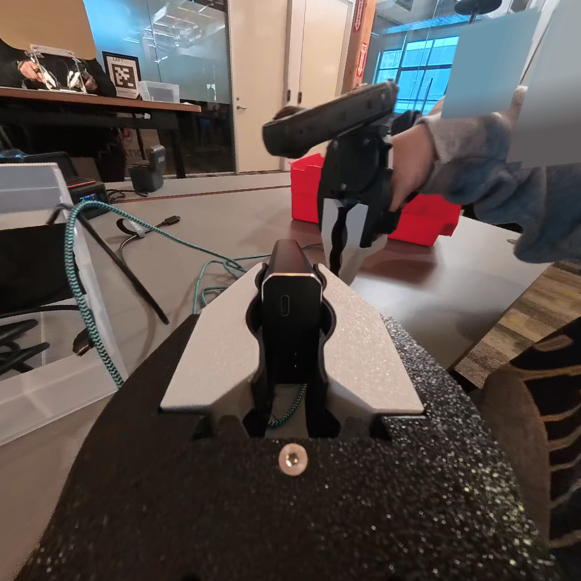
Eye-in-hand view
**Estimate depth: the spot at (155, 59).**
About 287.6 cm

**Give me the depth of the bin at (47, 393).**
About 12.6 cm

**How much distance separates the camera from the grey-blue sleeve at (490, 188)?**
About 23.0 cm

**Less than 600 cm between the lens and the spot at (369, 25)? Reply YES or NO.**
YES

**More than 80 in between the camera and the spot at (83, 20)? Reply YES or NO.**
NO

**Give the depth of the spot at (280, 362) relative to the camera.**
About 10.9 cm

